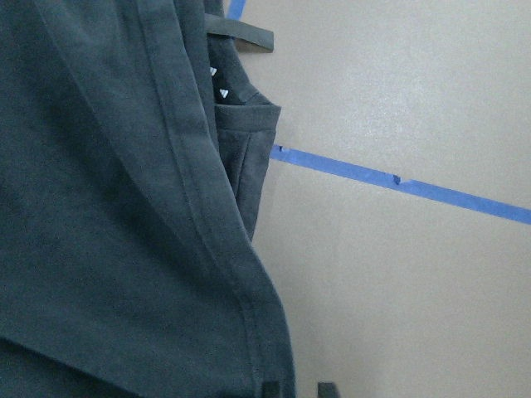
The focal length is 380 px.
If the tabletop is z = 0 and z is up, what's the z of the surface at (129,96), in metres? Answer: around 0.019 m
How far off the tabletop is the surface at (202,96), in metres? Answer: around 0.020 m
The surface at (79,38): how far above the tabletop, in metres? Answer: around 0.018 m
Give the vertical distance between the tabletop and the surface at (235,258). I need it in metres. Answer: around 0.021 m
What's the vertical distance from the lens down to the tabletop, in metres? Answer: around 0.222 m
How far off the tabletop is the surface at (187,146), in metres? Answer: around 0.023 m
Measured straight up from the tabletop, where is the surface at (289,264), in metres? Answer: around 0.000 m
